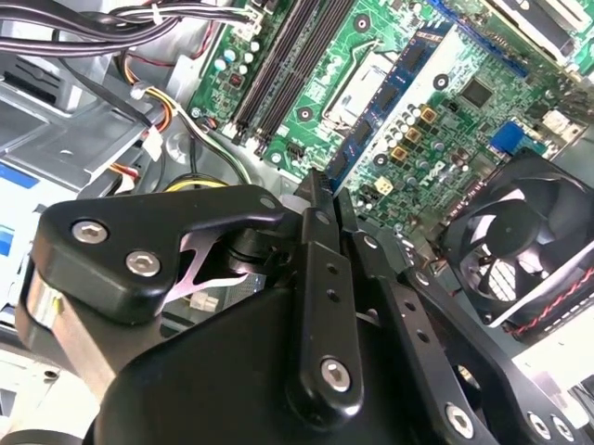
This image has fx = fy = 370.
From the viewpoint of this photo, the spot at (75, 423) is 39 cm away.
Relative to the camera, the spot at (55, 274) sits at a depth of 7 cm.
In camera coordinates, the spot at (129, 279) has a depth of 7 cm.
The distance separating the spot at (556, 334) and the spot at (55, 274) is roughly 23 cm.
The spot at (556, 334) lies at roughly 20 cm from the camera.
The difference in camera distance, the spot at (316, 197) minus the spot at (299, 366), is 8 cm.
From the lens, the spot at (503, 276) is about 23 cm away.
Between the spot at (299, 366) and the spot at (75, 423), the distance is 44 cm.
